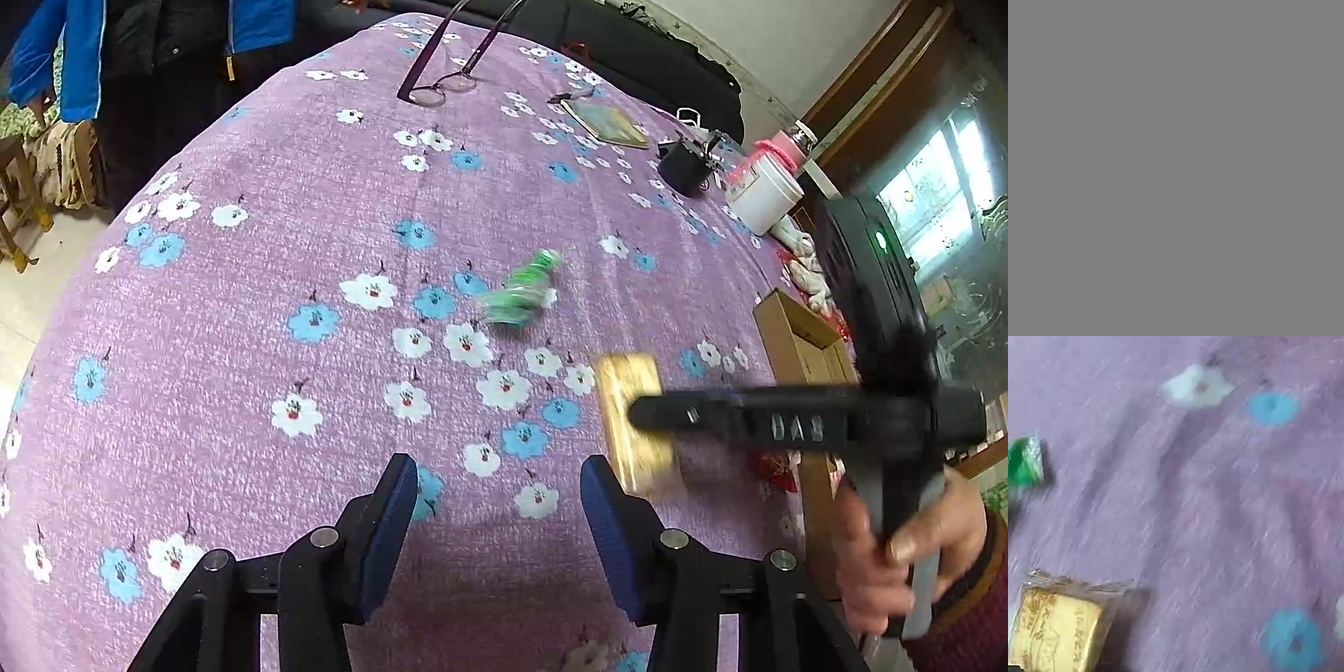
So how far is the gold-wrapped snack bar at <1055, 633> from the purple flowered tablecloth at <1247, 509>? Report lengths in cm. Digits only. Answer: 7.9
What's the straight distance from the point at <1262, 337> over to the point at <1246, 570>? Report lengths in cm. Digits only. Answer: 10.7
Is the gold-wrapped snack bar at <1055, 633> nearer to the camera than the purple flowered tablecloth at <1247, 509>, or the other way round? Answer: gold-wrapped snack bar
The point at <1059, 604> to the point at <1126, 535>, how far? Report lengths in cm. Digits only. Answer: 3.6
